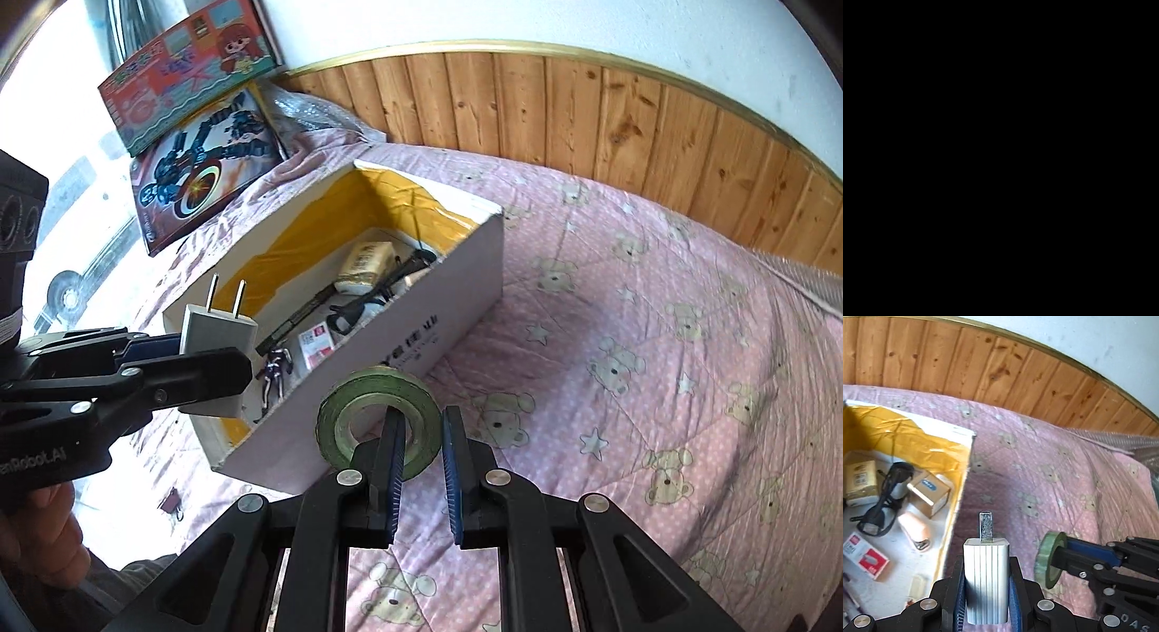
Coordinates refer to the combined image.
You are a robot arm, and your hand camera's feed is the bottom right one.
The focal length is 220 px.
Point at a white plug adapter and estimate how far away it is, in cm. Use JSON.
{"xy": [987, 583], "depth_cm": 10.0}
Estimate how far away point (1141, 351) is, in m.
0.41
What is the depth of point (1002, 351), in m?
0.46
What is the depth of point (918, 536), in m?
0.28
